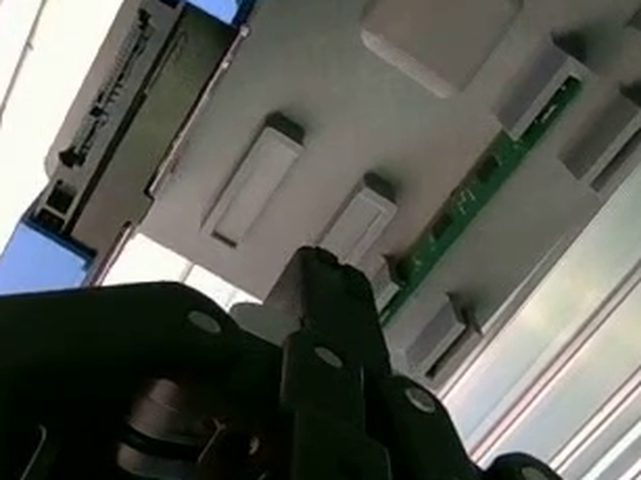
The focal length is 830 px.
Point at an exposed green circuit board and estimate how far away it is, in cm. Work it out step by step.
Position in the image: (508, 151)
Edge pixels: (399, 284), (568, 77)
Span in the image = √((568 − 399)² + (284 − 77)²) = 267 px
Real span ≈ 10.4 cm
Depth = focal length × real span / span in the image = 830 × 10.4 / 267 = 32.3 cm
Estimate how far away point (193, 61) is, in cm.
18.5
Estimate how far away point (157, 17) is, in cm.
18.0
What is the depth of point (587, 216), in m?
0.359
